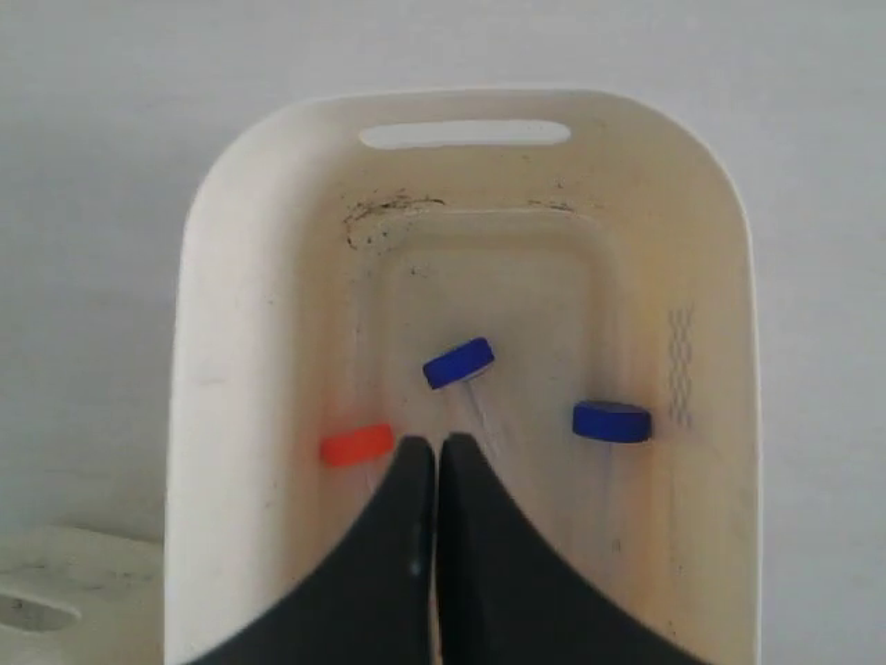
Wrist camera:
- Given the gripper's current pointing direction, how far ahead of the fingertips is the capped tubes at pixel <458, 363>? Report lengths in meters.
- 0.192 m more.
- Is the gripper more to the left than the capped tubes at pixel <458, 363> is? (Y/N)
- Y.
